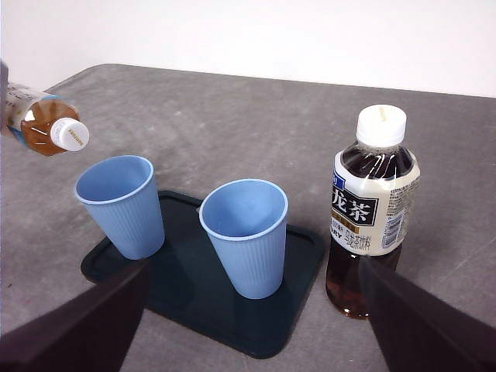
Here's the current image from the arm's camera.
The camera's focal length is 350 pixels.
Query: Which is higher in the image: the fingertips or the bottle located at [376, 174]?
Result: In the image, the bottle located at [376, 174] appears higher than the fingertips.
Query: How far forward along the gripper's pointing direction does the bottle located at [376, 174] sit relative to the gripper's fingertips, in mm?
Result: Estimated 118 millimetres.
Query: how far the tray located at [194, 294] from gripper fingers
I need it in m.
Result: Close to 0.279 metres.
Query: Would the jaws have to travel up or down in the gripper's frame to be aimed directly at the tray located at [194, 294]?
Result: You'd move down.
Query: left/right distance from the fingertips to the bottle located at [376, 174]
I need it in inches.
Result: Maybe 3.2 inches right.
